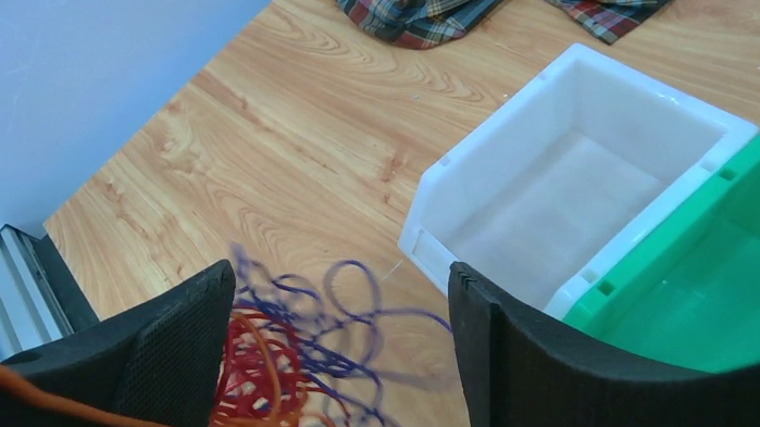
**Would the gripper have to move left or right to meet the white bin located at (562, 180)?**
Measured against the claw, the white bin located at (562, 180) lies right.

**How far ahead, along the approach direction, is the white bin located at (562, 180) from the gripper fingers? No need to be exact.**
Moving straight along its axis, the tool tip reaches the level of the white bin located at (562, 180) after 17 cm.

